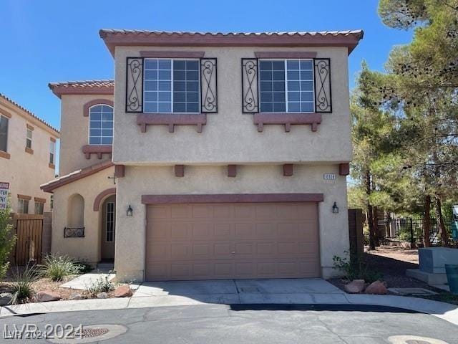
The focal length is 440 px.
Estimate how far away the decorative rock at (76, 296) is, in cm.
1049.6
